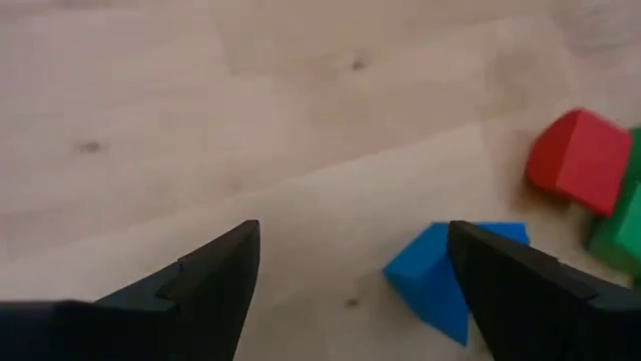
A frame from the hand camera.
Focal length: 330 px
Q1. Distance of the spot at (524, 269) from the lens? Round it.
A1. 7 centimetres

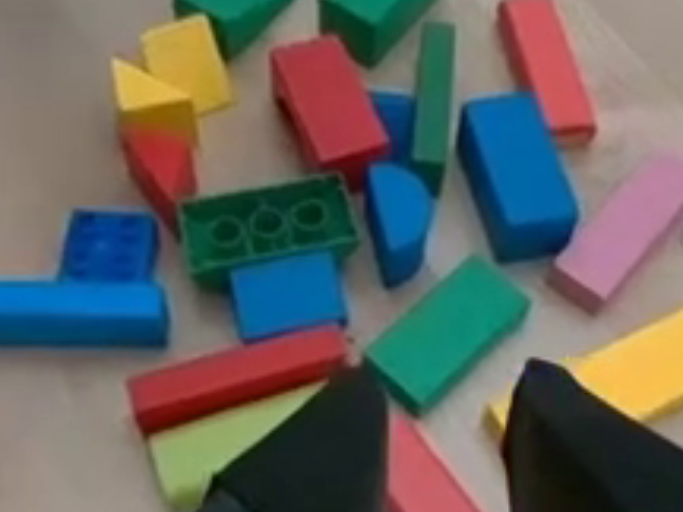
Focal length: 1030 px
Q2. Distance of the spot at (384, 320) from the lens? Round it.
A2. 39 centimetres

